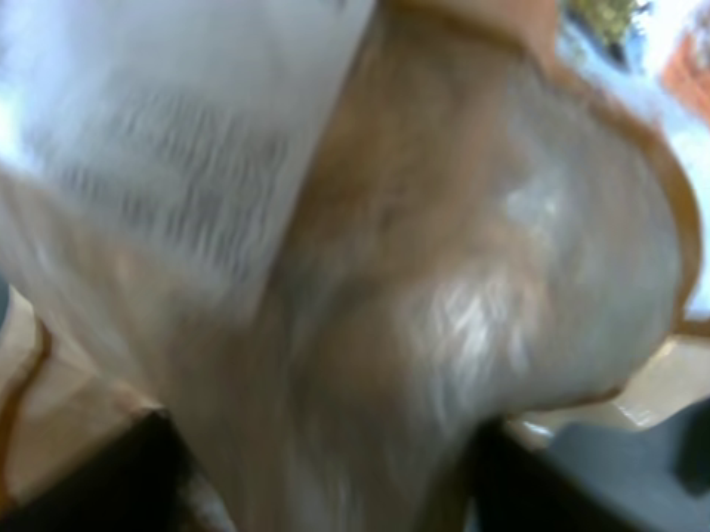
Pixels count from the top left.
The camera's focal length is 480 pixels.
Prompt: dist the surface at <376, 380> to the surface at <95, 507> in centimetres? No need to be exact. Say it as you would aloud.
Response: Four centimetres.

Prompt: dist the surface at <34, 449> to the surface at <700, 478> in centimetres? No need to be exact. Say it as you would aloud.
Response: Thirteen centimetres.

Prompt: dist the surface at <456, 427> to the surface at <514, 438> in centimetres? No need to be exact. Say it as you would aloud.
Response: One centimetre.

